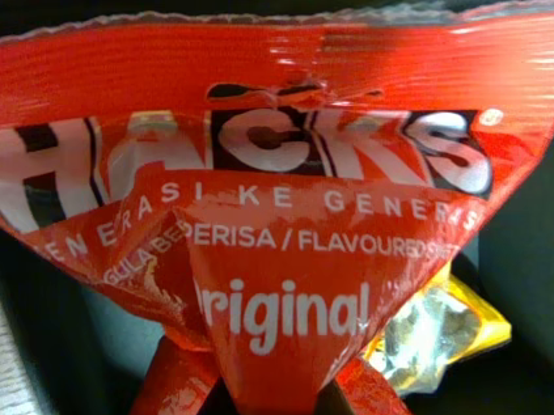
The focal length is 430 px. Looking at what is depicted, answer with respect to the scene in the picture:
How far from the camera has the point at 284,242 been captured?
84 millimetres

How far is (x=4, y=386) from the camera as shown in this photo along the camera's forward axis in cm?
16.1

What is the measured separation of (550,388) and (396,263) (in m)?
0.17

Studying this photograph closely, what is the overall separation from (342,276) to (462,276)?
0.17m

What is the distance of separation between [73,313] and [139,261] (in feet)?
0.29

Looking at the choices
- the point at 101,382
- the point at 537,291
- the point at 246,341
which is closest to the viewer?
the point at 246,341

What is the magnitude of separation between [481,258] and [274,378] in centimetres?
19.0

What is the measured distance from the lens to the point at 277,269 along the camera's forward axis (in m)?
0.08

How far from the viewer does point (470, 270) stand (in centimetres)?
22.7

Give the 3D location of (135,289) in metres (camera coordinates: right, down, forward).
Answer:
(-0.029, 0.017, 0.087)

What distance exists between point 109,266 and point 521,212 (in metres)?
0.18

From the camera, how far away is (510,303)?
0.21 meters

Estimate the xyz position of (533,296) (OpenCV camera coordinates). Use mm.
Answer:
(120, 42, 197)

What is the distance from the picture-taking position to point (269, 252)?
0.08 metres

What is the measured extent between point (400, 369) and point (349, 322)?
4.37 inches

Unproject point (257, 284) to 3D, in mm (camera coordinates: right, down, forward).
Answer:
(-4, 14, 78)

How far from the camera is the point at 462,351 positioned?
7.28 inches

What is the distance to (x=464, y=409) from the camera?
19.9cm

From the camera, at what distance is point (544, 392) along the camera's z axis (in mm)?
201

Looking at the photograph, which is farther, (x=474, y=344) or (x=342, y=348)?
(x=474, y=344)

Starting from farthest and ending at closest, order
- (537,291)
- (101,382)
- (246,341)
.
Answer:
(537,291) → (101,382) → (246,341)

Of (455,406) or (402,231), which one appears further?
(455,406)

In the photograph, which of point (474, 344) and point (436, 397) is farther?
point (436, 397)
